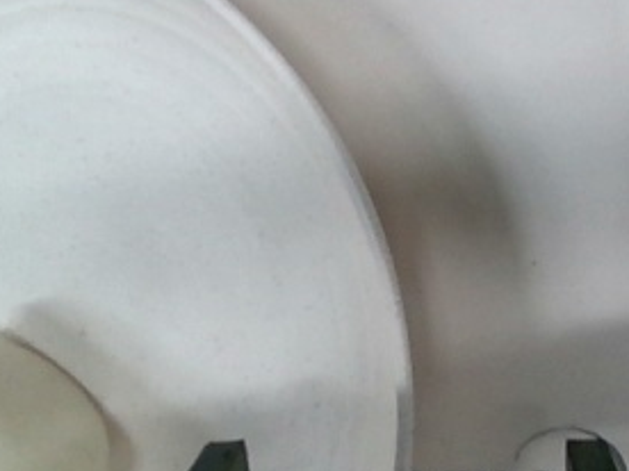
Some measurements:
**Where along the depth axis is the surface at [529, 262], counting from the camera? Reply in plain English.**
The camera sees the surface at [529, 262] at a depth of 7.3 inches.

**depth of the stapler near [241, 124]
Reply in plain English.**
I can't tell, because I don't see any stapler.

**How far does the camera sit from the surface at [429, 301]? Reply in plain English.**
The surface at [429, 301] appears at a camera distance of 7.8 inches.

